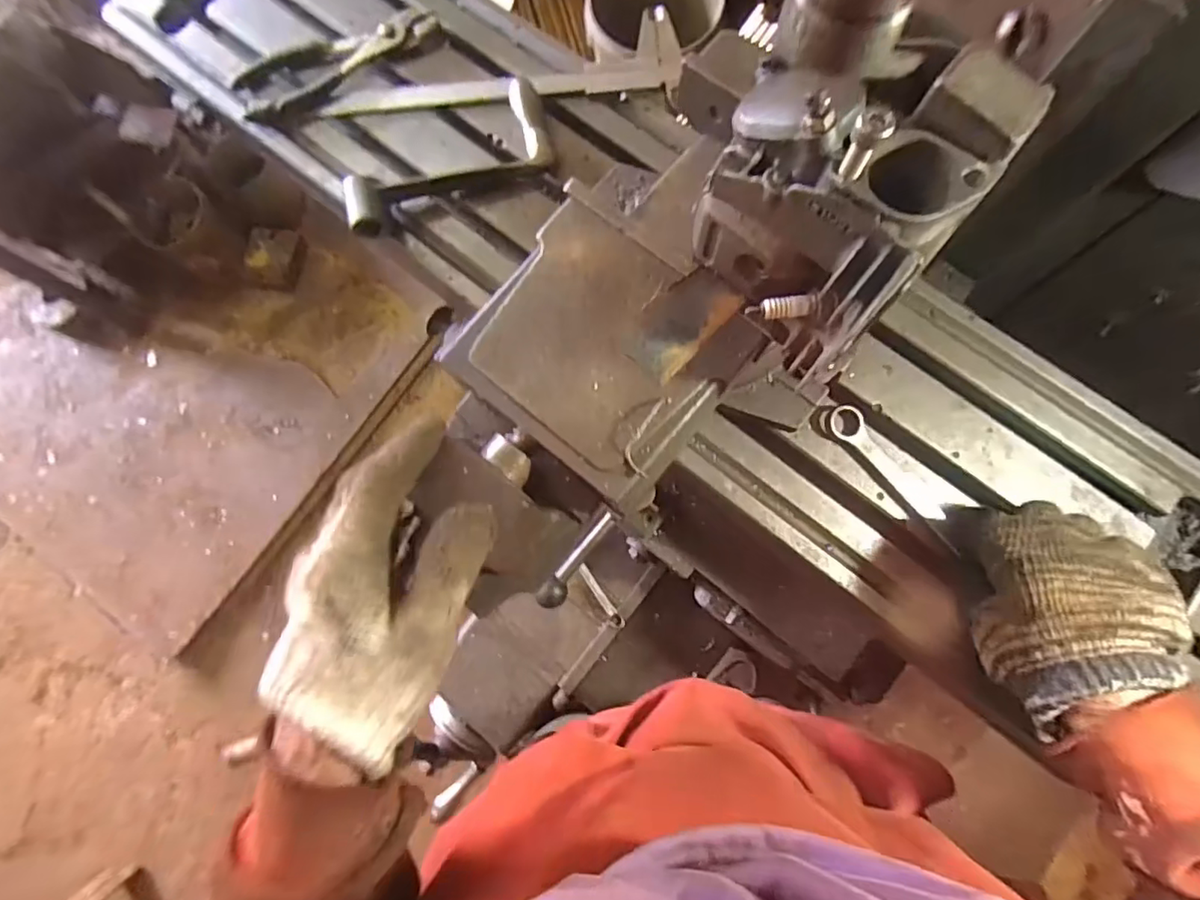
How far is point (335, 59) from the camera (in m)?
0.506
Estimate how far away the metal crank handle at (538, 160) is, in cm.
49.6
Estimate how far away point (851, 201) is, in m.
0.208
